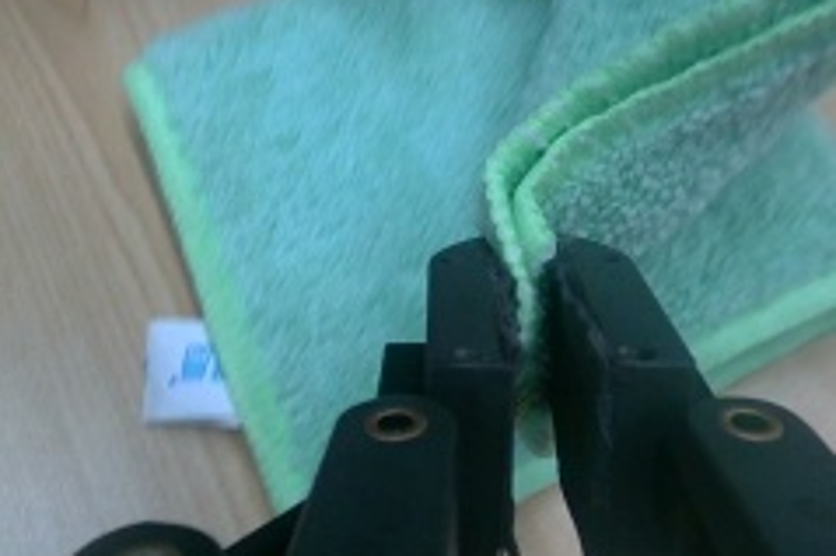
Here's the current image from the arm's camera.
### With an aperture of 0.028 m, is the gripper wide enough for the white care label?
Options: Yes | No
Yes

### which way should the white care label move sideways to be horizontally centered in the image? one word please.
Options: left | right
right

### In the wrist camera image, which vertical direction is the white care label from the towel at pixel (466, 92)? Reply with down or up.
Options: up | down
down

### If the robot picked up the towel at pixel (466, 92), which horizontal direction would it need to carry it to reach the white care label?
Options: right | left
left

